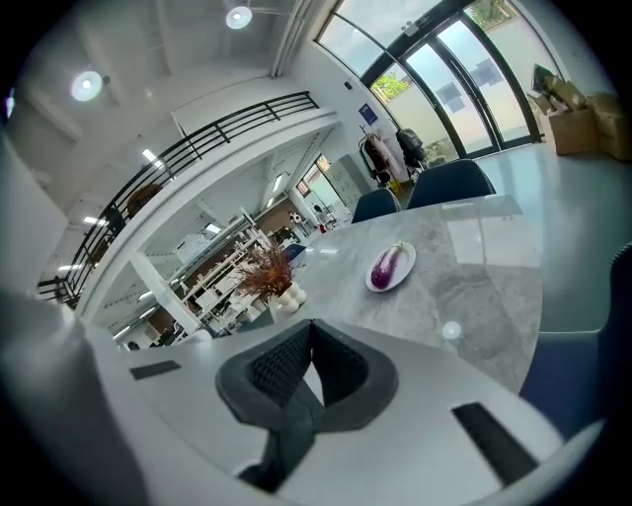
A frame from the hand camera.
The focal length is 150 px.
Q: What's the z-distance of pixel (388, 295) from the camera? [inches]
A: 12.2
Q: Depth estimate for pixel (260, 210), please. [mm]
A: 4957
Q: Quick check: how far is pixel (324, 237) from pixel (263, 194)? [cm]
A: 463.3
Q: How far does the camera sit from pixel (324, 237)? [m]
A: 1.130
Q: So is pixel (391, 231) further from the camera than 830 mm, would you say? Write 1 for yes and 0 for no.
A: 0
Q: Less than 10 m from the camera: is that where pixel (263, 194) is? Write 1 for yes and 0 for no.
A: 1
